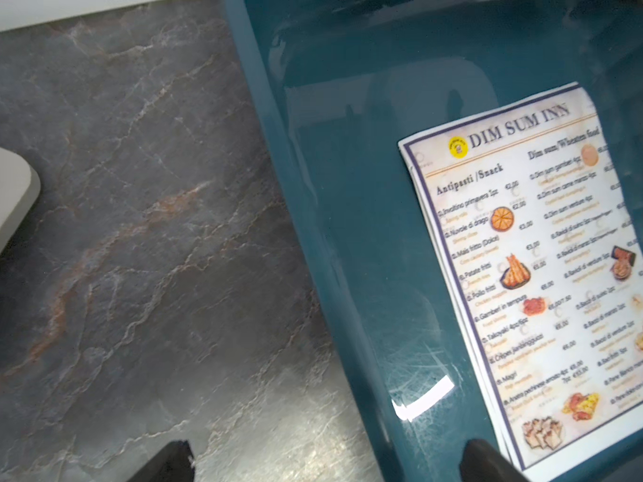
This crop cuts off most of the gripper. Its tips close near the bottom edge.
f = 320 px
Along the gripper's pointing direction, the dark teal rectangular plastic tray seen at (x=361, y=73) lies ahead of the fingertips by 152 mm.
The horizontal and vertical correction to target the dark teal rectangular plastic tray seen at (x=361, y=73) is 24 mm right and 104 mm up.
